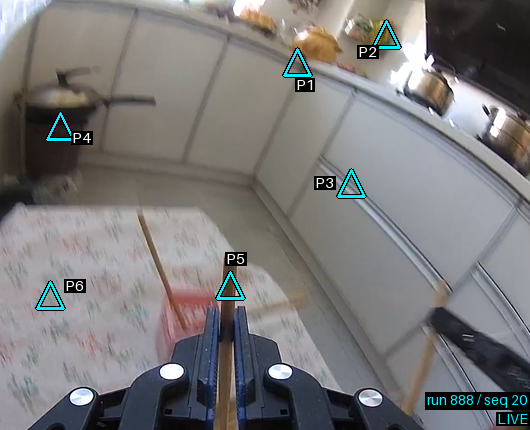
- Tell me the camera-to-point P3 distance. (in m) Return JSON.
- {"result_m": 1.023}
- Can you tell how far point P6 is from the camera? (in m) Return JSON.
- {"result_m": 0.339}
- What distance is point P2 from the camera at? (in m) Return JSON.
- {"result_m": 1.410}
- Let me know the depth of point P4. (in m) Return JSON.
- {"result_m": 0.731}
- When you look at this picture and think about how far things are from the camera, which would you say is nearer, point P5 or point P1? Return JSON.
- {"result": "point P5"}
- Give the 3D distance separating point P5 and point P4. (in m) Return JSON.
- {"result_m": 0.937}
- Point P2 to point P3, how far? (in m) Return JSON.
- {"result_m": 1.155}
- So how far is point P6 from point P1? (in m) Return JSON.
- {"result_m": 1.332}
